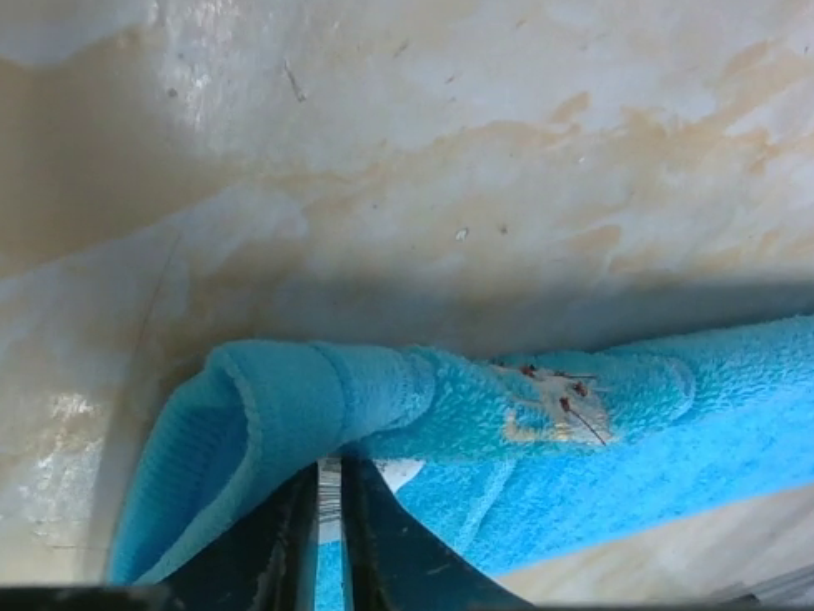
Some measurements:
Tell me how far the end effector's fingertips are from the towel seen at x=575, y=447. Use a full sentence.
The towel seen at x=575, y=447 is located 56 millimeters from the end effector's fingertips.
